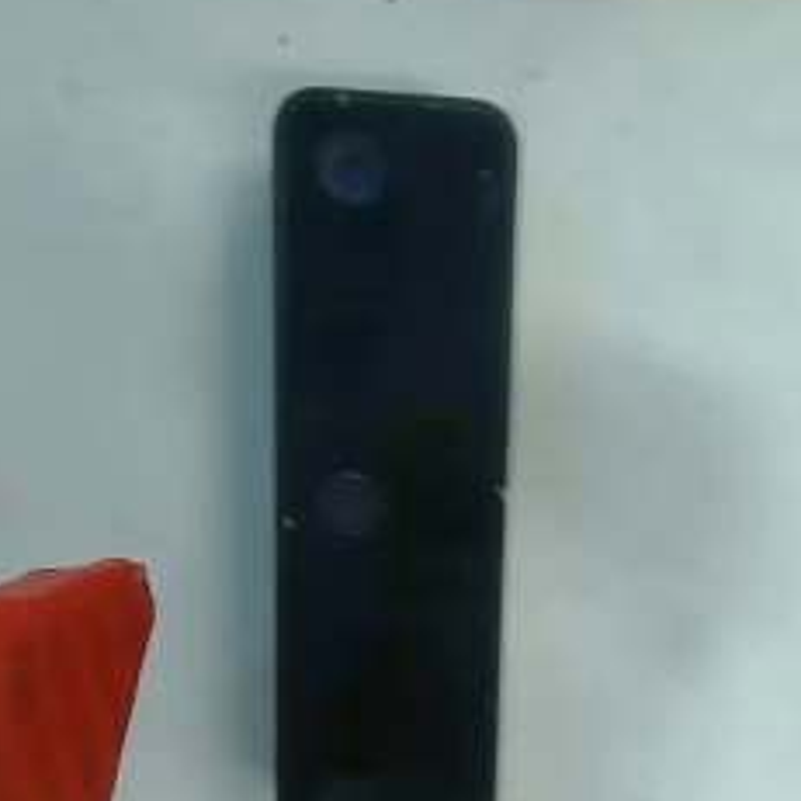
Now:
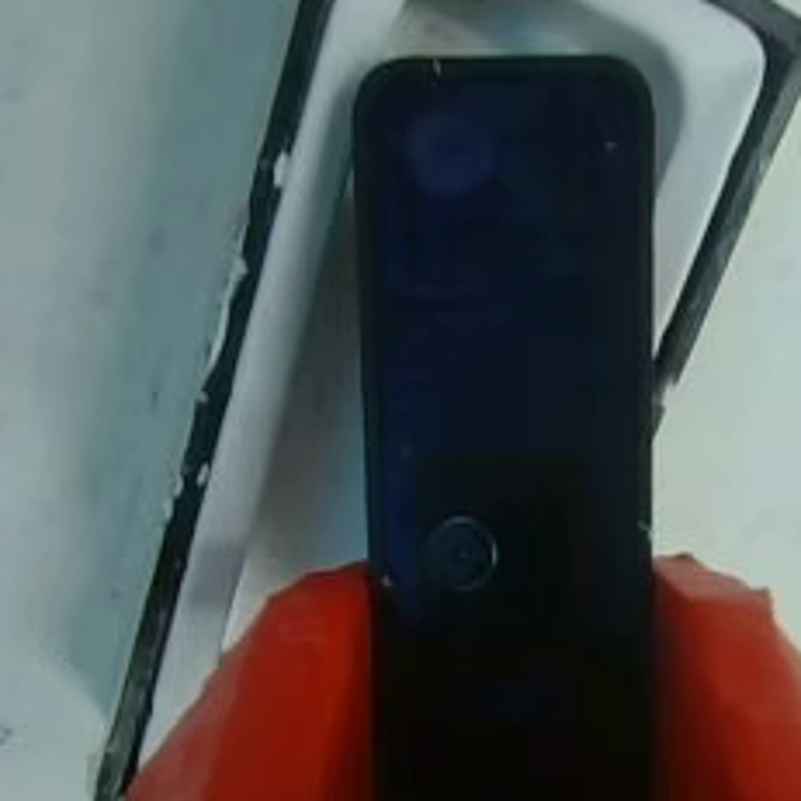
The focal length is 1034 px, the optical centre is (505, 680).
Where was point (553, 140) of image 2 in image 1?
moved
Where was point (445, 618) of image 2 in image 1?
moved
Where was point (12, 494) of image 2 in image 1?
out of view
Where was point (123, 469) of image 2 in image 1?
out of view
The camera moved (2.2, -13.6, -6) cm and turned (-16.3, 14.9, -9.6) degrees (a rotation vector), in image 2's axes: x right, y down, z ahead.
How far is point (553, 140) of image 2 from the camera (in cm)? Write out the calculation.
Match in image 1: it moved, so can't triangulate
Estimated depth ≈ 9.9 cm
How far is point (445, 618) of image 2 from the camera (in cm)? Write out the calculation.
Match in image 1: it moved, so can't triangulate
Estimated depth ≈ 11.0 cm
